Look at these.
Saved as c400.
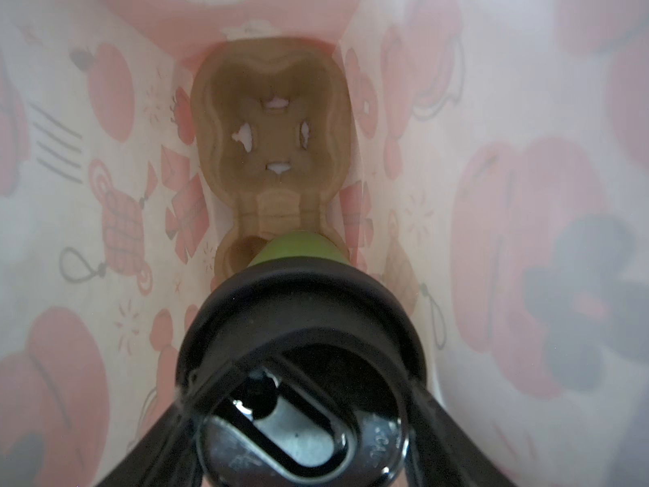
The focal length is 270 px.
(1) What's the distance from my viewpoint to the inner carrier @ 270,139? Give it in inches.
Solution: 7.8in
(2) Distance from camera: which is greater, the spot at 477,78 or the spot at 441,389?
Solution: The spot at 441,389
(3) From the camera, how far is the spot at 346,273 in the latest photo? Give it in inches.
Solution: 3.2in
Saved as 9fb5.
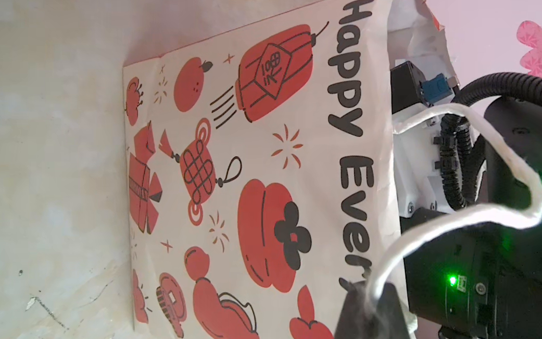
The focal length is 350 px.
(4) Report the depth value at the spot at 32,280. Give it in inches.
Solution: 12.0in
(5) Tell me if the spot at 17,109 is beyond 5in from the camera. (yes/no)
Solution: Yes
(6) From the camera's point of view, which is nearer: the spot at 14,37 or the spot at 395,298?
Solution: The spot at 395,298
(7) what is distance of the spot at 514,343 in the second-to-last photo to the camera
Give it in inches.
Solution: 2.8in
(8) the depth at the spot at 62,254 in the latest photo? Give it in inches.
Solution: 12.5in
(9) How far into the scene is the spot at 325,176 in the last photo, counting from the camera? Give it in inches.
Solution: 6.6in
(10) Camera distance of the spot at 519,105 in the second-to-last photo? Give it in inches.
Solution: 2.6in
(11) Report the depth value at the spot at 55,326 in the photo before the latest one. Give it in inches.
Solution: 2.8in
